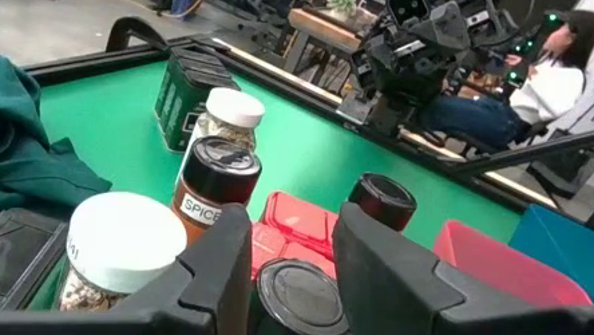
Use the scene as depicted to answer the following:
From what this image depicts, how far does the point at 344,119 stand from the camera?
79.5cm

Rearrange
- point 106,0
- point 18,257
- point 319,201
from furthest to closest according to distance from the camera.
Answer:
point 106,0 → point 319,201 → point 18,257

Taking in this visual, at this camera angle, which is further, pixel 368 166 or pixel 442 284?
pixel 368 166

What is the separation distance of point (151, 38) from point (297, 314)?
2.057 feet

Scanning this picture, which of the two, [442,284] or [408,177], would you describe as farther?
[408,177]

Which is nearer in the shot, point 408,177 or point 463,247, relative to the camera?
point 463,247

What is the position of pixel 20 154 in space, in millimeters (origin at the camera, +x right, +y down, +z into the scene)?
(-194, -9, 283)

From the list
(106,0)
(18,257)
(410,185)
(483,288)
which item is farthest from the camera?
(106,0)

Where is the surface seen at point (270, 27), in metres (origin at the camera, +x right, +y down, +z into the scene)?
(-0.225, -1.173, 3.588)

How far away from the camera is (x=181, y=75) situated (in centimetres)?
43.1

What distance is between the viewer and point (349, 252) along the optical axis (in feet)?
0.302

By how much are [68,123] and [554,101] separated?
8.519 ft

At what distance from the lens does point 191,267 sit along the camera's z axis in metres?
0.070

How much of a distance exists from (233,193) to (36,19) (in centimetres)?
311.4

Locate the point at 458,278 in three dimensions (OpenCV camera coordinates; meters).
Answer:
(0.025, 0.017, 0.071)

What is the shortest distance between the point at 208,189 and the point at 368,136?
58.2 centimetres

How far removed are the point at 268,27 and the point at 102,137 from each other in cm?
342.6

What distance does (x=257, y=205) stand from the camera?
0.415 m

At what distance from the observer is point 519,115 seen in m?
2.523

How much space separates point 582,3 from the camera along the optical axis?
11.516 feet

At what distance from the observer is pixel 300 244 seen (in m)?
0.243

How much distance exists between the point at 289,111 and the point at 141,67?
0.260 m

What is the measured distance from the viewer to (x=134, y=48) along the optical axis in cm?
64.7
